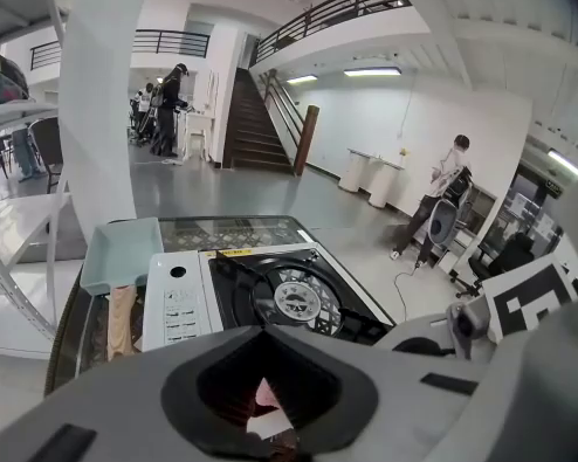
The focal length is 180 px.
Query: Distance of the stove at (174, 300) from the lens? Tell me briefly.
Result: That's 0.18 meters.
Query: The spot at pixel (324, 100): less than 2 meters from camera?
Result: Nope.
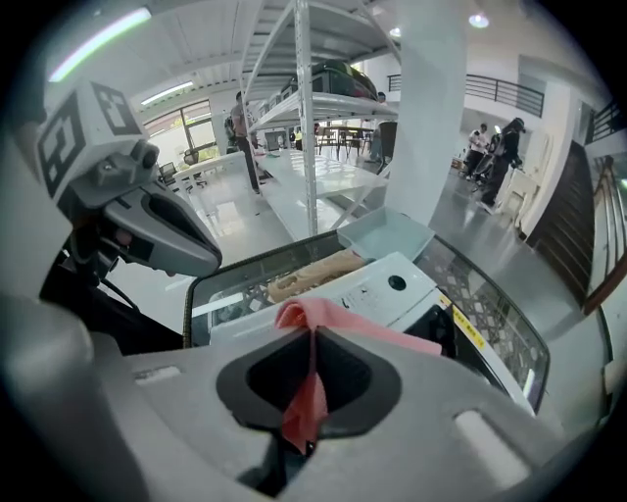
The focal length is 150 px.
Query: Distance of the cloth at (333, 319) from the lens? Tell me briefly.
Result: That's 0.11 meters.
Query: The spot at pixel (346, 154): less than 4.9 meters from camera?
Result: Yep.
